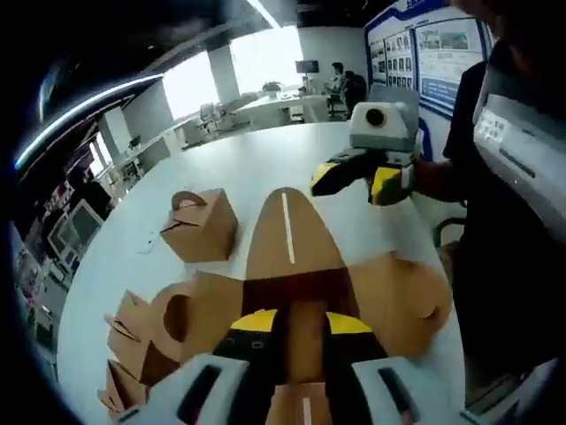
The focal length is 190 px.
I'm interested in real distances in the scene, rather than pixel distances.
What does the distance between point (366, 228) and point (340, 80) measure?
335.9 centimetres

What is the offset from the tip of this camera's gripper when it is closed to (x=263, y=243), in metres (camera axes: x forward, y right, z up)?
(0.045, -0.028, 0.036)

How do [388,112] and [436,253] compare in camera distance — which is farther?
[436,253]

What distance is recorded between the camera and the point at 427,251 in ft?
0.805

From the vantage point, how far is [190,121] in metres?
3.242

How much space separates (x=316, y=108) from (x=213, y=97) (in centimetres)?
300.0

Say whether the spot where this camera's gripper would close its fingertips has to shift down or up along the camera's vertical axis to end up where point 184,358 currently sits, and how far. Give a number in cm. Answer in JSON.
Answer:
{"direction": "down", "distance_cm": 3.9}

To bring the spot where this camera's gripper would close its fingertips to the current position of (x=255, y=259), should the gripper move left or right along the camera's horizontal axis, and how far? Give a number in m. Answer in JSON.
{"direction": "left", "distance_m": 0.036}

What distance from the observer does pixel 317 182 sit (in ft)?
0.489

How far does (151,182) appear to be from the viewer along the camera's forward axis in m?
0.663

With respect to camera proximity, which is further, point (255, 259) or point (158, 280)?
point (158, 280)

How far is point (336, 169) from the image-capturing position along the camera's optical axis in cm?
16.7

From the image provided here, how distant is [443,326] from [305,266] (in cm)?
20.7

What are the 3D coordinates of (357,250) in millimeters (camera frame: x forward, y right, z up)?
(271, 92, -32)

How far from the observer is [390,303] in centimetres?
12.6

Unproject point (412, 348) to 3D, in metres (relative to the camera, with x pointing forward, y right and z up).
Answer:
(0.103, 0.091, -0.094)

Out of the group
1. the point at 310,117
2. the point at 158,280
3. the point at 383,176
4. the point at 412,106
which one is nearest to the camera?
the point at 383,176

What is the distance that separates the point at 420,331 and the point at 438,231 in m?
0.443

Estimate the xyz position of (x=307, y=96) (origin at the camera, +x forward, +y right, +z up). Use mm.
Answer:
(1824, 121, 1568)

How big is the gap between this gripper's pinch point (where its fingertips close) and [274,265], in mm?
44

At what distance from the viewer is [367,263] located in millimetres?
157

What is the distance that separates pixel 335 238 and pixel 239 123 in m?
4.395

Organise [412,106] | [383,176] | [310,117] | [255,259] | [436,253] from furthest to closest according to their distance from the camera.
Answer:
1. [310,117]
2. [412,106]
3. [436,253]
4. [255,259]
5. [383,176]

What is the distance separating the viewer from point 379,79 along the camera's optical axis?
240.2 cm

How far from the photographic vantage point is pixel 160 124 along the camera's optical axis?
11.071ft

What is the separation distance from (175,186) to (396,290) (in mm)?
695

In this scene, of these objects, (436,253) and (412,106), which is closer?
(436,253)
